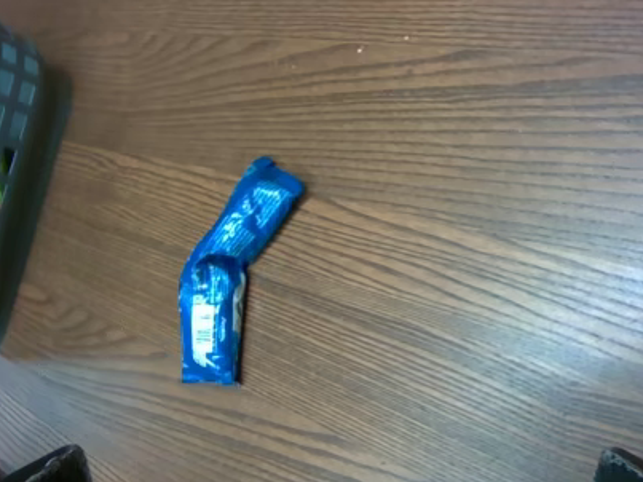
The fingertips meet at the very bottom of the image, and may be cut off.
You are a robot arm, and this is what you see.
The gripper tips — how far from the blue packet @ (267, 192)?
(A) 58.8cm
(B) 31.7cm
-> (B) 31.7cm
